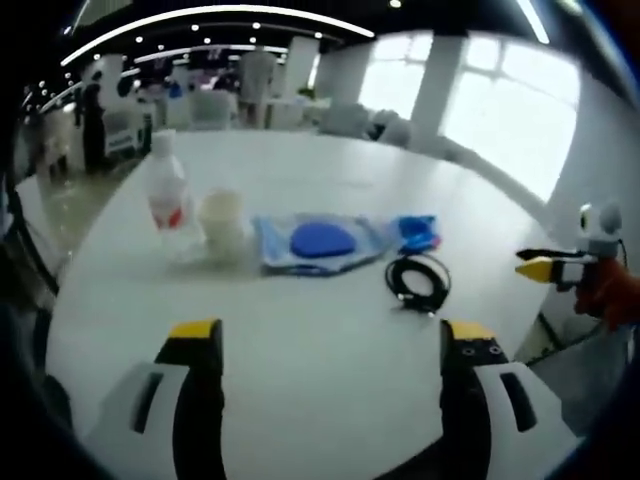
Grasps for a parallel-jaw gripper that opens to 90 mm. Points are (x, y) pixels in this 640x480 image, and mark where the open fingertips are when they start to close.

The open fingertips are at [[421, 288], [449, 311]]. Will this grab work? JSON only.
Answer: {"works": true}

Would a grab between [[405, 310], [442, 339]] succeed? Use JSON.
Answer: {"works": false, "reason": "misses"}

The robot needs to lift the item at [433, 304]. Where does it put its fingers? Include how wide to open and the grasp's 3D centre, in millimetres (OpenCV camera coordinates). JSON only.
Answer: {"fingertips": [[425, 290], [447, 307]], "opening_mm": 48, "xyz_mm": [173, 102, 298]}

